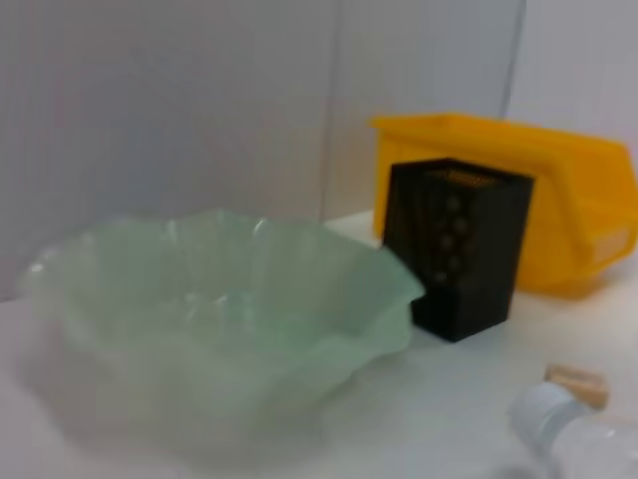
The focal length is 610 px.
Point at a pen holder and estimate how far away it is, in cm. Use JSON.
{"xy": [459, 244], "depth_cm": 38.8}
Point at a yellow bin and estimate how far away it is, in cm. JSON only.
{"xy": [583, 225], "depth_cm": 46.2}
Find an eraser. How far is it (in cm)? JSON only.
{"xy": [577, 383], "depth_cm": 34.7}
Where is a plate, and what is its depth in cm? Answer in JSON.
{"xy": [210, 300], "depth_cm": 42.4}
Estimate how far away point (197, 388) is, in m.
0.314
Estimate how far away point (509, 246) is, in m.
0.419
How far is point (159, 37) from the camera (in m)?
0.451
